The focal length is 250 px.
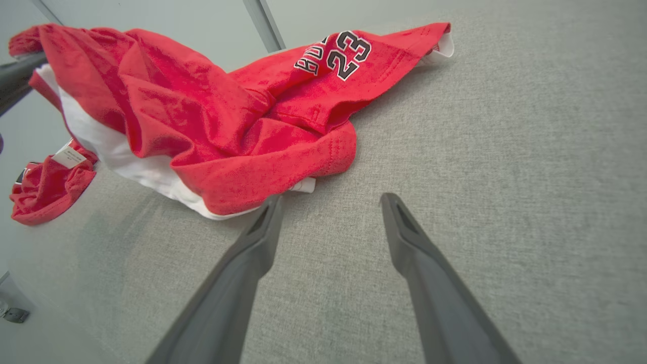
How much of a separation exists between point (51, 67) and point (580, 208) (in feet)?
0.965

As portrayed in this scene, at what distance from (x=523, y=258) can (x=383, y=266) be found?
5.9 centimetres

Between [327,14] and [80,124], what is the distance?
62.8cm

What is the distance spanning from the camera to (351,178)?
15.8 cm

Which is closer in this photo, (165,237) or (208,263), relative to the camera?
(208,263)

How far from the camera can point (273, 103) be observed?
202mm

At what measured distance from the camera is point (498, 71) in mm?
170

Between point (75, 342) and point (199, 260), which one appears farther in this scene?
point (75, 342)

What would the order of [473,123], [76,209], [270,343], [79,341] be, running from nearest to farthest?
[270,343] → [473,123] → [79,341] → [76,209]

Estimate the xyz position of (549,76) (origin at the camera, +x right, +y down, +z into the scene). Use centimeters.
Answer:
(14.1, -6.6, 15.3)

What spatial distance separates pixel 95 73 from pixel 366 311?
0.709ft

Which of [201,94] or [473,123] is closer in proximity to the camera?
[473,123]

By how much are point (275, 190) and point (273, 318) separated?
6.9 cm

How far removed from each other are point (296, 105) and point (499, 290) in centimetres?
16.4

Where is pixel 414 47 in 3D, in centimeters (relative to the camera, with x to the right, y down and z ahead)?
(6.4, -9.6, 17.7)

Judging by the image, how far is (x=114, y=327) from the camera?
0.599ft

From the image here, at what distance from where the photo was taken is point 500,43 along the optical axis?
193 millimetres

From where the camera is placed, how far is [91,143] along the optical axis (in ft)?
0.506

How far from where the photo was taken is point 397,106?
0.596ft

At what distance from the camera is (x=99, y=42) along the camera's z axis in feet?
0.564

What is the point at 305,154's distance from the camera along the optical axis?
0.487ft

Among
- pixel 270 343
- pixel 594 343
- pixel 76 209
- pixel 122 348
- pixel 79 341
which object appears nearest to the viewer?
pixel 594 343

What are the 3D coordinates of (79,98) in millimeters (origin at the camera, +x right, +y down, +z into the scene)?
(-152, -51, 148)
